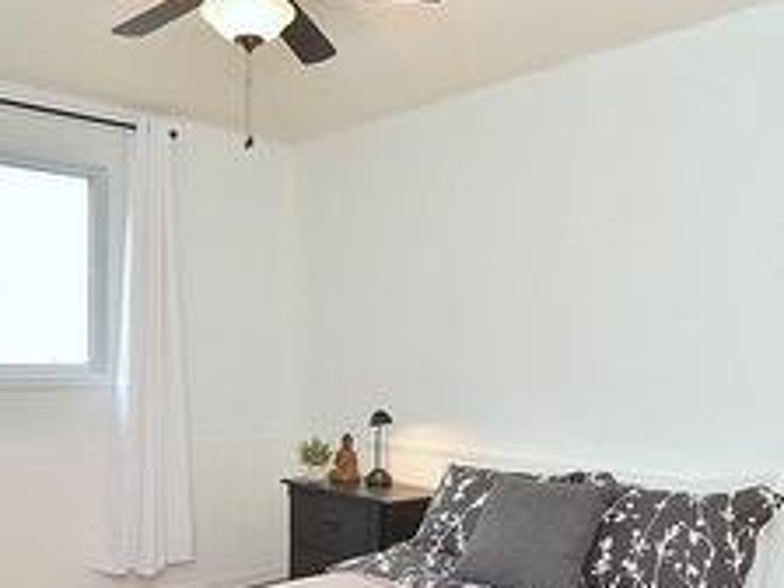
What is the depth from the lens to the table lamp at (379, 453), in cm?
417.8
